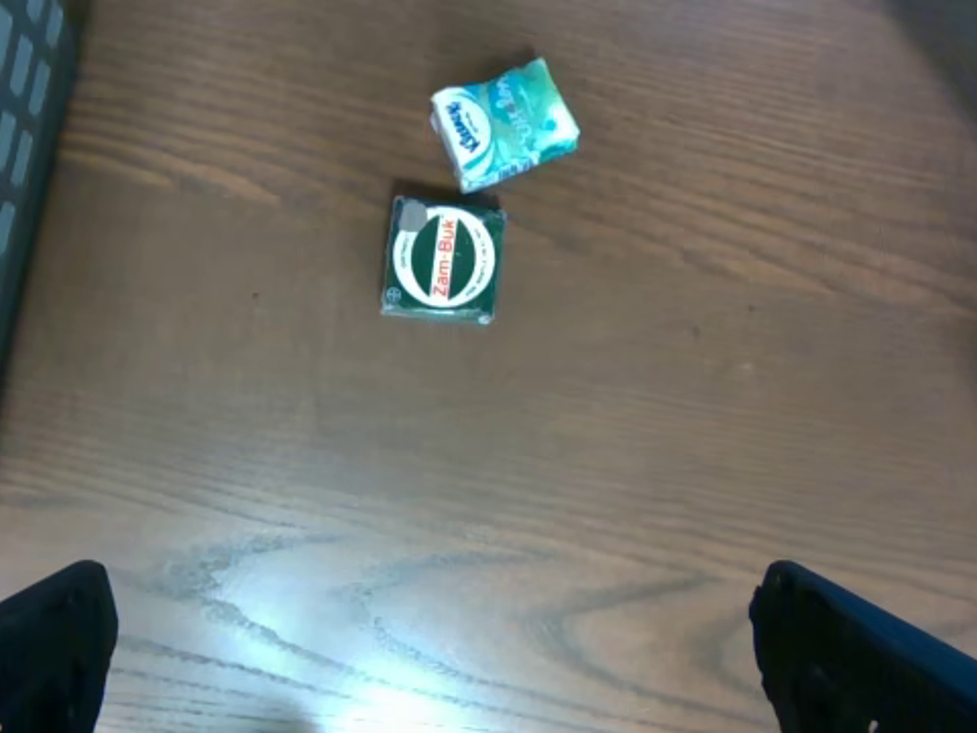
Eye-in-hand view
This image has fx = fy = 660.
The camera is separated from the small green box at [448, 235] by 36.3 centimeters.
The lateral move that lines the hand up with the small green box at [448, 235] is 1.1 centimeters right.
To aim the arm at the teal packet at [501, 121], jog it 3.9 centimeters right and 3.5 centimeters up.
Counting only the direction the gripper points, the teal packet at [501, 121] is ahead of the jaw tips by 31.0 centimeters.
